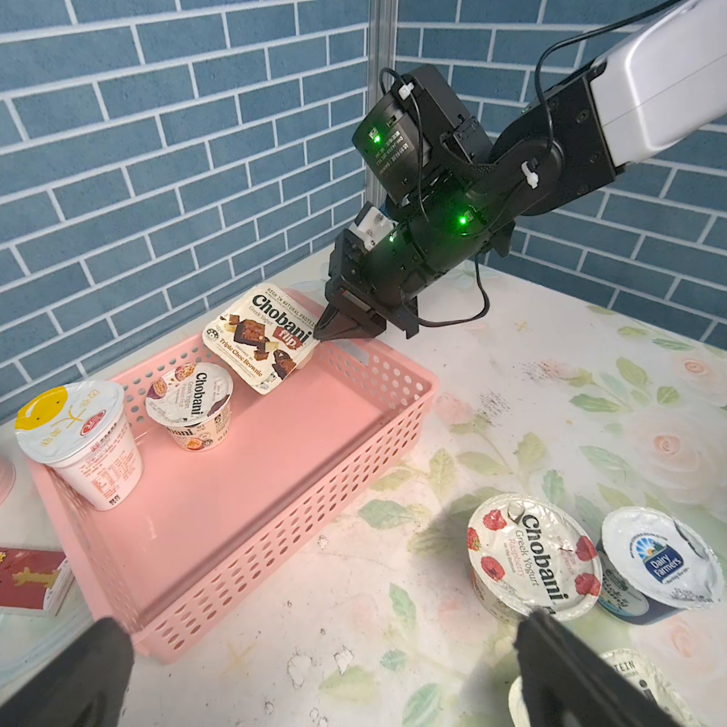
lateral move to align with the pink basket at pixel <223, 511>: 3.9 inches left
jaw tips to the pink basket at pixel <223, 511> forward along the gripper's axis: 9.8 inches
